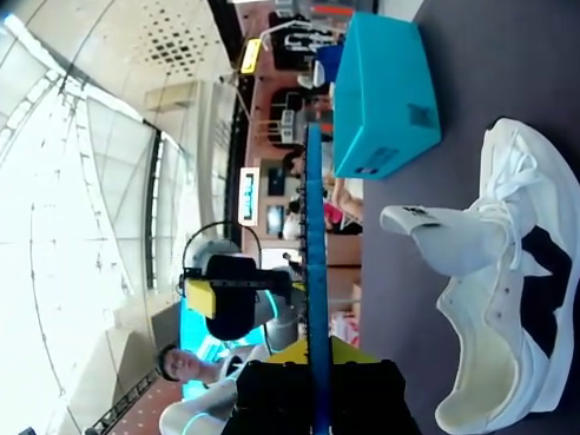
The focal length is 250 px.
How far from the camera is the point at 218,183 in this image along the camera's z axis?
21.402 feet

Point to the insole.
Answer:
[314,229]

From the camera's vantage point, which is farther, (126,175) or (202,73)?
(202,73)

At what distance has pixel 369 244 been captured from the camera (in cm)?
82.2

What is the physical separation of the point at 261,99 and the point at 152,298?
18.949ft

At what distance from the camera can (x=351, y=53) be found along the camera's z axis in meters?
0.51

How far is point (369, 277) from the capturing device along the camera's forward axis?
0.79 metres

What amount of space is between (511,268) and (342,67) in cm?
64.5

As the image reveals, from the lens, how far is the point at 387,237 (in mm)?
637

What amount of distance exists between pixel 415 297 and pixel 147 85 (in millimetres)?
6935

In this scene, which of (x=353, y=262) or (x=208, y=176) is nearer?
(x=353, y=262)

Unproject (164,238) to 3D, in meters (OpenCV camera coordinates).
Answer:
(-3.159, 0.444, 5.654)

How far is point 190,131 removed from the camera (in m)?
5.54

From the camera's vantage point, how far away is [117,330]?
3.78m

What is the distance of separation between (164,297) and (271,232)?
3.22 m

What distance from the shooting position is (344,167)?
0.60m

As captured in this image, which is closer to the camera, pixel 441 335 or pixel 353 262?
pixel 441 335

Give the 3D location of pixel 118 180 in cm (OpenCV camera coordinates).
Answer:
(-369.9, -88.6, 438.2)
